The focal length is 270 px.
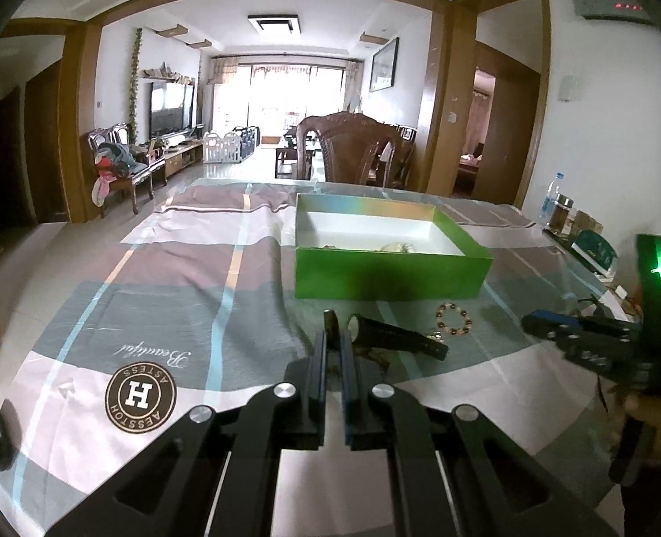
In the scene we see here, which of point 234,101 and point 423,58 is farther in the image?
point 234,101

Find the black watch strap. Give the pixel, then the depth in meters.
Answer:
[331,323], 0.142 meters

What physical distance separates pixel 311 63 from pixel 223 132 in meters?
2.396

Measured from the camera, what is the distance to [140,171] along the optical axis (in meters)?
2.321

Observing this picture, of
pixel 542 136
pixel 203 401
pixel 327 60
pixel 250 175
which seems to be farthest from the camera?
pixel 327 60

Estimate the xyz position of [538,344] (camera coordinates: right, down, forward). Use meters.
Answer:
(0.298, 0.109, 0.294)

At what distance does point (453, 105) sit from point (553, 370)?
92.79 inches

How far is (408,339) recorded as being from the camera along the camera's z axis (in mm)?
271

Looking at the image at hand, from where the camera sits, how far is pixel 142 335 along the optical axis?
0.245m

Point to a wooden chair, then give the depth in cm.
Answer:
(353, 152), 105.3 cm

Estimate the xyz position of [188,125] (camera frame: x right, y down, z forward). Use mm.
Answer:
(-2757, -2778, 4217)

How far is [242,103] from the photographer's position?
15.800ft

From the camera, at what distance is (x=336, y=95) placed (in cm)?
499.1

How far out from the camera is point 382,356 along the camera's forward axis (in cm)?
26.8

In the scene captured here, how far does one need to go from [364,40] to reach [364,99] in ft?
4.570

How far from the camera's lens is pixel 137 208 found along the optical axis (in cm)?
229.5

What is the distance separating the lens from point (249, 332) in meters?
0.276

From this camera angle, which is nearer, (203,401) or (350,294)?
(203,401)

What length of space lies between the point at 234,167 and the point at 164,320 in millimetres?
4293

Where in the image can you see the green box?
[386, 249]
